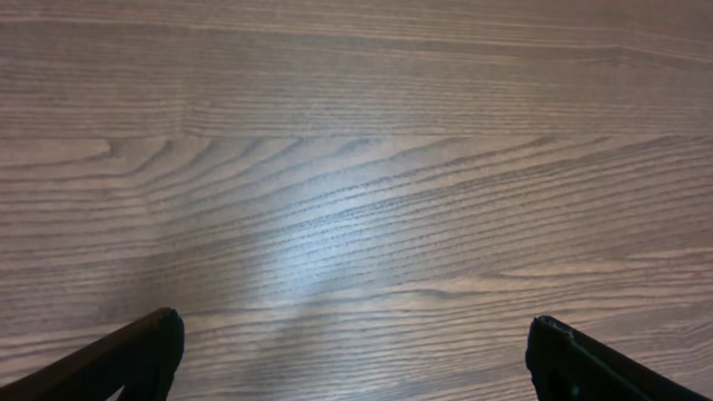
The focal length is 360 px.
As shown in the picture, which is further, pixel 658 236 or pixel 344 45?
pixel 658 236

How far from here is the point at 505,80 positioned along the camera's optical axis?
0.342 metres

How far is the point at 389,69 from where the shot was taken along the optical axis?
0.312 m

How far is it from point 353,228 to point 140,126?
0.168 m

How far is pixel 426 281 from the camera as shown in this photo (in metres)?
0.286

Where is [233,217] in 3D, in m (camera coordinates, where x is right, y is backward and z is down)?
(-0.089, -0.257, 0.012)

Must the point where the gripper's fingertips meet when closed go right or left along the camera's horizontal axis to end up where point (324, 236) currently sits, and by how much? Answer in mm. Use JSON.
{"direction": "left", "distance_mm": 24}

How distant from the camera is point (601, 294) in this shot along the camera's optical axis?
32.6cm

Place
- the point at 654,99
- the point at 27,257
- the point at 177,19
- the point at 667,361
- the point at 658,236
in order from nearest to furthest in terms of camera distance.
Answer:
1. the point at 27,257
2. the point at 177,19
3. the point at 667,361
4. the point at 658,236
5. the point at 654,99

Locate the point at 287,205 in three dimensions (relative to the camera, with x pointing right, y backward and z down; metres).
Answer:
(-0.052, -0.269, 0.003)

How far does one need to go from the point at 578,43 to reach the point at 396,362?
0.367 metres

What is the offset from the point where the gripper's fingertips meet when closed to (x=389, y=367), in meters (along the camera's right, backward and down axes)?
(0.024, -0.171, 0.089)

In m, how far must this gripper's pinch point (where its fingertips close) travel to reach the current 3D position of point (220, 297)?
0.180

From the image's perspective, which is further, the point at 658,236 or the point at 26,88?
the point at 658,236

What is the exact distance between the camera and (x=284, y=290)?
0.257 metres

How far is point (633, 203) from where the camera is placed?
0.356 meters

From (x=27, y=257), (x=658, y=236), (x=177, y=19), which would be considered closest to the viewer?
(x=27, y=257)

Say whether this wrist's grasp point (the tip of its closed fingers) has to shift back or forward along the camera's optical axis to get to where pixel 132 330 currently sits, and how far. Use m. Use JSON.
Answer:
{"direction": "back", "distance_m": 0.017}

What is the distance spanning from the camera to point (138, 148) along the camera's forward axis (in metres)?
0.249

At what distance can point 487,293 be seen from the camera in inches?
11.71

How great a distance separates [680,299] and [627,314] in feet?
0.224

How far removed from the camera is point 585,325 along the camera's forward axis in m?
0.316

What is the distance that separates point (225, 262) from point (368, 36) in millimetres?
220

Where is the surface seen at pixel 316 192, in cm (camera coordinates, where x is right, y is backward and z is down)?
(-3.1, -27.6, -0.7)

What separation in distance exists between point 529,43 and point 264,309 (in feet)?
1.142

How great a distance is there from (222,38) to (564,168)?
322 millimetres

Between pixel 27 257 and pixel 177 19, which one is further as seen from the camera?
pixel 177 19
